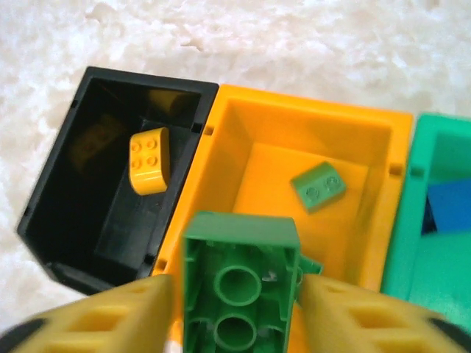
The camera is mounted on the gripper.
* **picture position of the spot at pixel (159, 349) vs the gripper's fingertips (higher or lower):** lower
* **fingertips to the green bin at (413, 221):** 10.3 centimetres
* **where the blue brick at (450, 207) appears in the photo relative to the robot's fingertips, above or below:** above
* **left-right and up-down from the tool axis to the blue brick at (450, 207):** right by 13.5 centimetres / down by 2.1 centimetres
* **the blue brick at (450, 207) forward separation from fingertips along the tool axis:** 8.5 centimetres
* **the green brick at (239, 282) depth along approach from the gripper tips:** 0.6 centimetres
